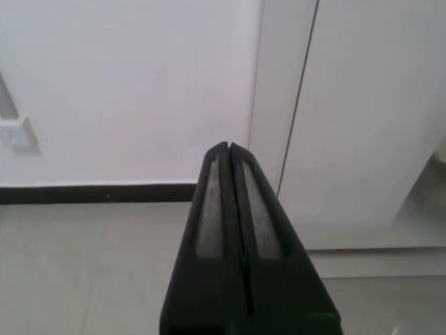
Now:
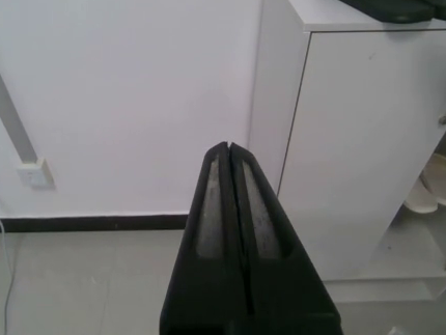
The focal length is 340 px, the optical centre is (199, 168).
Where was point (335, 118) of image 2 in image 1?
[364, 18]
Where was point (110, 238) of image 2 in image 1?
[101, 210]
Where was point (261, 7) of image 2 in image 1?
out of view
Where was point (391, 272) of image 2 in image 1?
[414, 241]
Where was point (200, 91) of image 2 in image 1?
[200, 30]
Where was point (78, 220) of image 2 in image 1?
[65, 190]
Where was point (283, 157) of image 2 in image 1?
[299, 74]
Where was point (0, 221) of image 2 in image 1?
out of view
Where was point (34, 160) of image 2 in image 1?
[15, 116]
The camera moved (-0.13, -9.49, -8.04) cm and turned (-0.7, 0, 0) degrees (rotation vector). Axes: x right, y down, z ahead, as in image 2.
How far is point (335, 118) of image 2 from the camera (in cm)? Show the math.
Match in image 1: (364, 18)
Lens distortion: small
Corrected for the turn = (364, 18) rotated by (0.7, 0, 0) degrees = (365, 13)
Shift in y = 13 - 118 = -105 px
Pixels from centre = 13 - 168 = -155 px
Depth = (focal length * move down - pixels from centre * move ahead) / shift = (340 * (-9.49) - (-155) * (-8.04)) / (-105) = (-3226.6 - 1246.2) / (-105) = -4472.8 / (-105) = 42.6 cm
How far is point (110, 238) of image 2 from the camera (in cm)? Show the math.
Match in image 1: (101, 210)
Lens distortion: small
Corrected for the turn = (101, 210) rotated by (0.7, 0, 0) degrees = (101, 206)
Shift in y = 206 - 238 = -32 px
Pixels from centre = 206 - 168 = 38 px
Depth = (focal length * move down - pixels from centre * move ahead) / shift = (340 * (-9.49) - 38 * (-8.04)) / (-32) = (-3226.6 - (-305.52)) / (-32) = -2921.08 / (-32) = 91.3 cm
